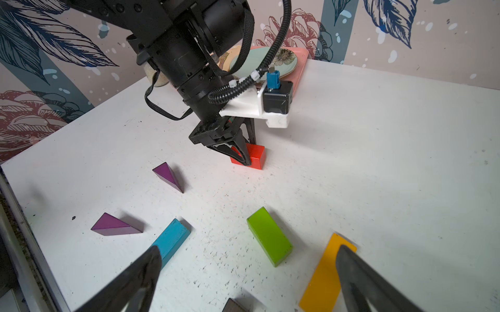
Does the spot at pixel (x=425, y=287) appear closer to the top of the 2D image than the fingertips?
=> No.
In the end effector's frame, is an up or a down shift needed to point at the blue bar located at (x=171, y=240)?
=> To aim directly at the blue bar located at (x=171, y=240), the end effector must shift, in its own frame, down.
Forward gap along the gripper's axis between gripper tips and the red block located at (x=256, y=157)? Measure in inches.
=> Looks like 7.8in.
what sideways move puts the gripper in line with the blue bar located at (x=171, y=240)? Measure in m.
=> My estimate is 0.110m left.
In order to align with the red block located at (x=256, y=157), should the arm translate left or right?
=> Right, I think.
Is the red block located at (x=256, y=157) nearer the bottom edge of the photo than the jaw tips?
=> No.
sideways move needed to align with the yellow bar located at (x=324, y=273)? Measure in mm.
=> Roughly 88mm right.
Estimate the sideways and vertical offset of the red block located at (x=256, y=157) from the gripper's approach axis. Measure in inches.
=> To line the gripper up with the red block located at (x=256, y=157) in its own frame, it should move 0.4in right and 1.8in down.
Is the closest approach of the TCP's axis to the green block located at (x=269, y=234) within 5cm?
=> no
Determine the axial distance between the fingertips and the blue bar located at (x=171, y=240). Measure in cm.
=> 10.7cm along the approach axis.
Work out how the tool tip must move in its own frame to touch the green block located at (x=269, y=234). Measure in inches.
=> Move the gripper 1.0in right, 3.9in down and 3.8in forward.
